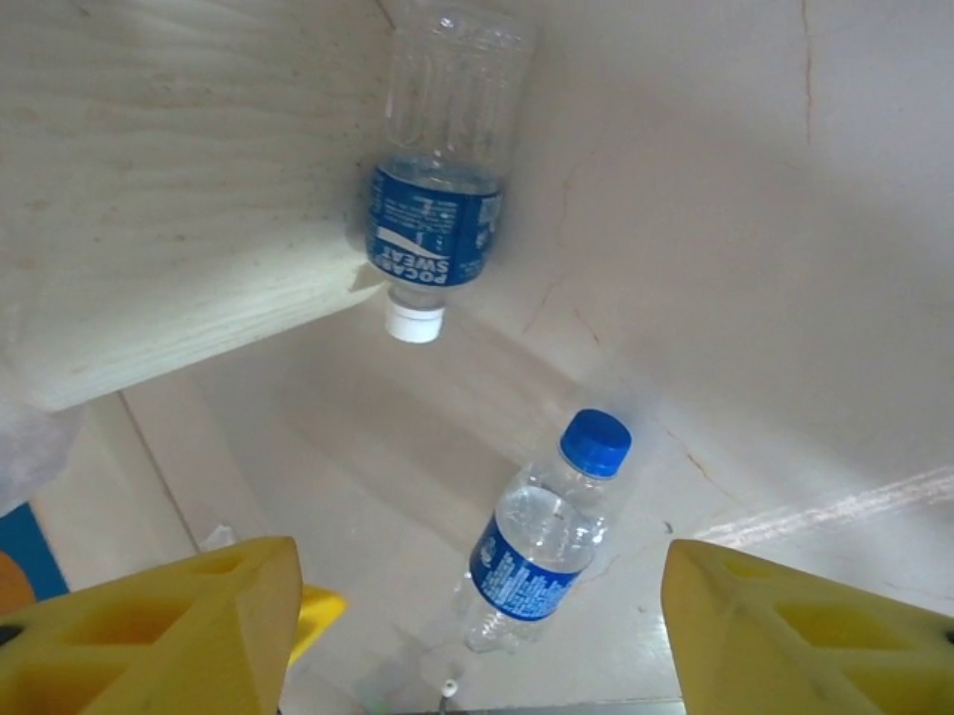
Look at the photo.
**Treated as a south-up map, would the blue cap near (598, 440) lie to the south of the bottle near (462, 55)?**
no

**Turn the image a quarter turn anticlockwise: which of the blue cap near (598, 440) or the bottle near (462, 55) is then nearer the left-hand edge?**
the bottle

